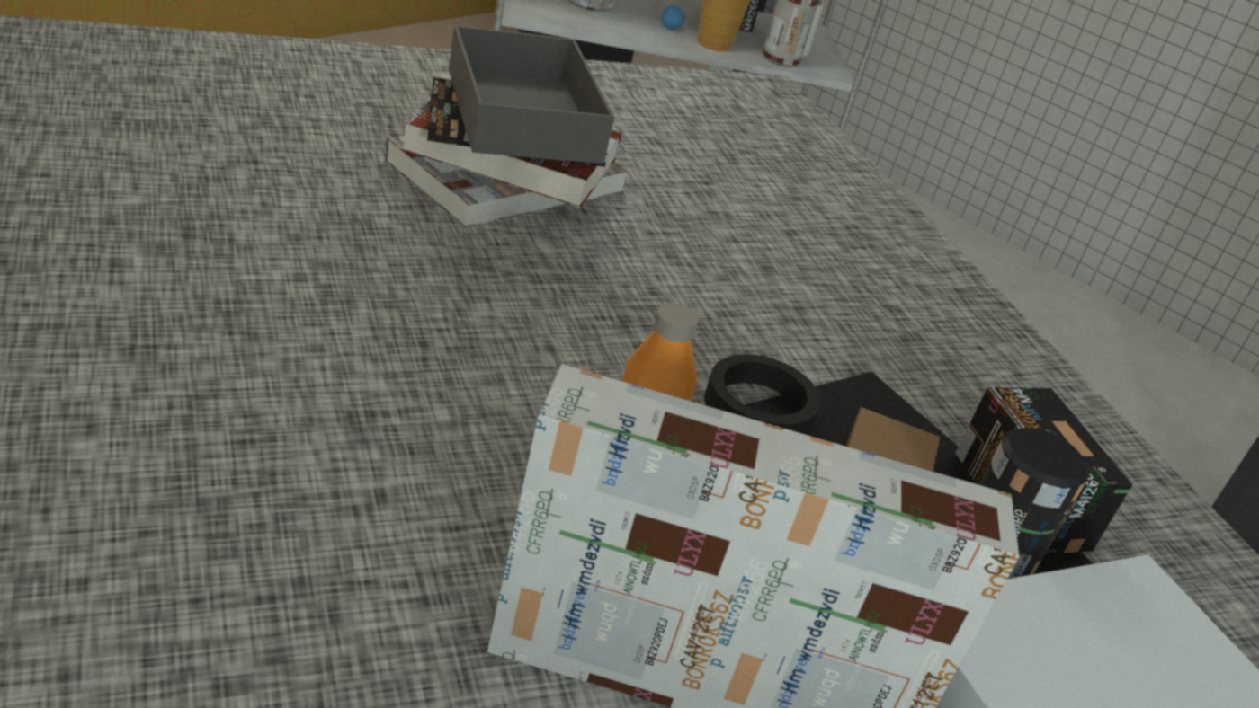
Is the bin @ x=531, y=84 farther from the camera than the box @ x=740, y=559, or is it the other way around?
bin
If I'm looking through this camera, how far away is point x=1022, y=538? [metres] Leave out the unit.
0.884
whats closer to the camera point x=536, y=81 or point x=817, y=501
point x=817, y=501
